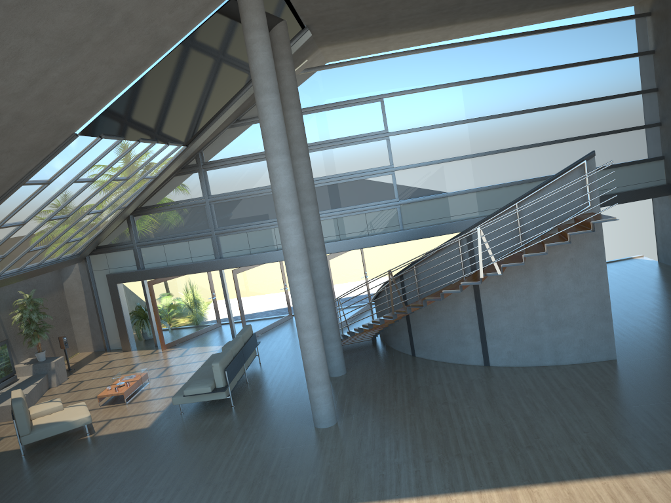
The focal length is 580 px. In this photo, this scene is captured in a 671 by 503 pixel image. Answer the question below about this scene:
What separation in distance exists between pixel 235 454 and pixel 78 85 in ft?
19.0

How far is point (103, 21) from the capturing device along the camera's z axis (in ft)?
22.3

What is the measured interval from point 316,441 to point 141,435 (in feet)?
11.3

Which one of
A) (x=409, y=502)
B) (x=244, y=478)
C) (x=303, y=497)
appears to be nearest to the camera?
(x=409, y=502)

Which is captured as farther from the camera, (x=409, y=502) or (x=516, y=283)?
(x=516, y=283)

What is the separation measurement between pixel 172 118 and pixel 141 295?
17.4m

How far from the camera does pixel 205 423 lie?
10378mm

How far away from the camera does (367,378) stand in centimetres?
1122

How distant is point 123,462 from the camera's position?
9327 mm

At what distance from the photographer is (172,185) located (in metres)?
15.7

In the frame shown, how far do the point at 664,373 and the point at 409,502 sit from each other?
5.05 meters

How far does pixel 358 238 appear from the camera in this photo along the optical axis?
49.1ft

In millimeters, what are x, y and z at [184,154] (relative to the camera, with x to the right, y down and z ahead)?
(-3685, -2358, 14176)

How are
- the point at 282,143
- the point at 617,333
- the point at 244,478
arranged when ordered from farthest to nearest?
the point at 617,333 → the point at 282,143 → the point at 244,478

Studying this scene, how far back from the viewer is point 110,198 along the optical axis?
13.4m

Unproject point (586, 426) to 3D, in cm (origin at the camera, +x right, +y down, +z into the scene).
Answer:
(345, 241, 798)

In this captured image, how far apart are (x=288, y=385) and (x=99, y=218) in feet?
21.6

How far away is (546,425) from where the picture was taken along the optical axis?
8.21 metres

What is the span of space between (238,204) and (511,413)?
9.26 metres

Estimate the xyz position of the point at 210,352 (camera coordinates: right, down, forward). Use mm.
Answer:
(-3227, 2617, 15022)

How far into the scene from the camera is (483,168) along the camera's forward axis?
15.1 m

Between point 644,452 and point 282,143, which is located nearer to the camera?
point 644,452
